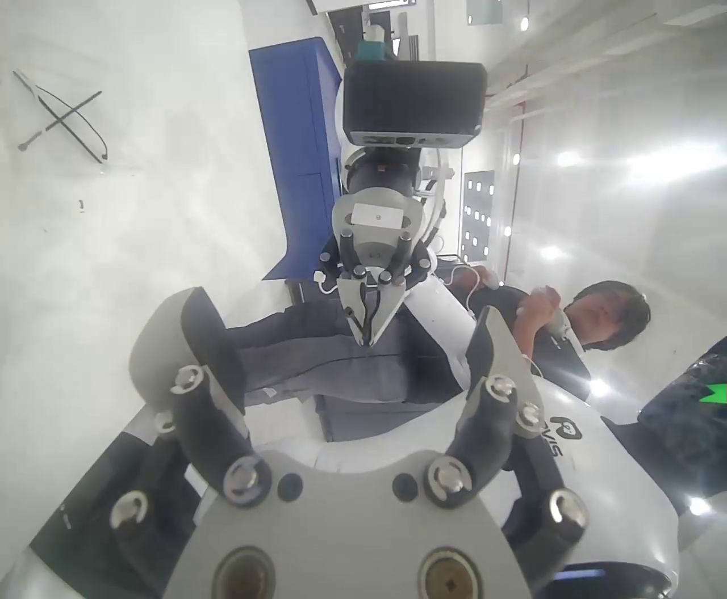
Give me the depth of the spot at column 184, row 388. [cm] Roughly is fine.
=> About 7cm.
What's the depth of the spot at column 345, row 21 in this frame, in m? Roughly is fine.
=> About 4.54m.
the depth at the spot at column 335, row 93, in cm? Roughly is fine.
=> About 88cm.
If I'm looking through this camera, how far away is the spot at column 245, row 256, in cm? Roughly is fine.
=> About 54cm.
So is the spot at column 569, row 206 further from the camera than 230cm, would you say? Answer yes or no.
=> Yes.
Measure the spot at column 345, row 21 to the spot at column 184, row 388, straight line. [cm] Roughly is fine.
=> About 667cm.
